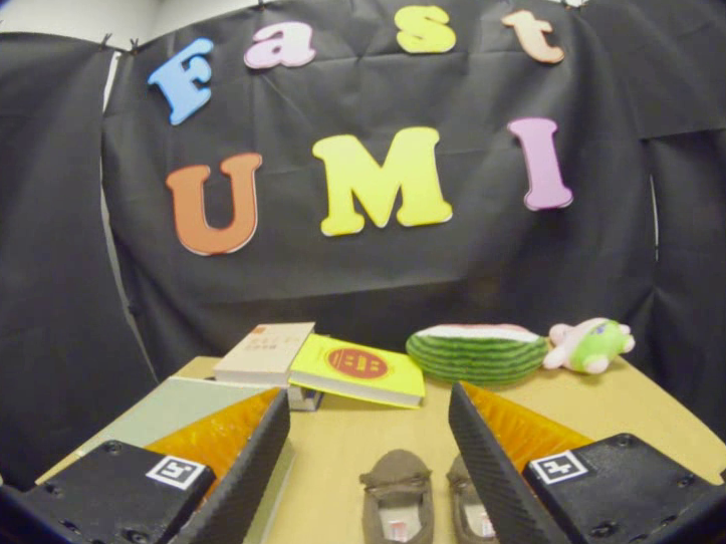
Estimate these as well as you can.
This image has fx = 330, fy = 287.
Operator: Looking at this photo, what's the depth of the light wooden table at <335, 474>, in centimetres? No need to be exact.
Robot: 42 centimetres
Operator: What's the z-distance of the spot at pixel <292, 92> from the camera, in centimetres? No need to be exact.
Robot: 84 centimetres
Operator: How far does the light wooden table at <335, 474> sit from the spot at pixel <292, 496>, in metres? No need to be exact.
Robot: 0.08 metres
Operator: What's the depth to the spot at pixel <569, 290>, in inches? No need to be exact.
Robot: 34 inches
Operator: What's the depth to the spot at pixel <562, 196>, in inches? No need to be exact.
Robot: 32 inches
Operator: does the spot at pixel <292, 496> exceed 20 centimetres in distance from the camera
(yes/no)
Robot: yes
